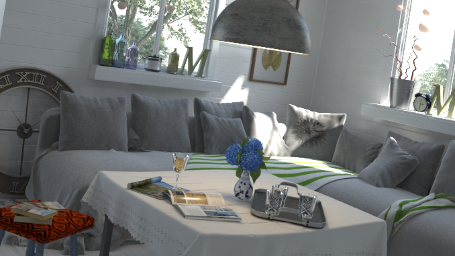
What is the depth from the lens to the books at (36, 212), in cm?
298.2
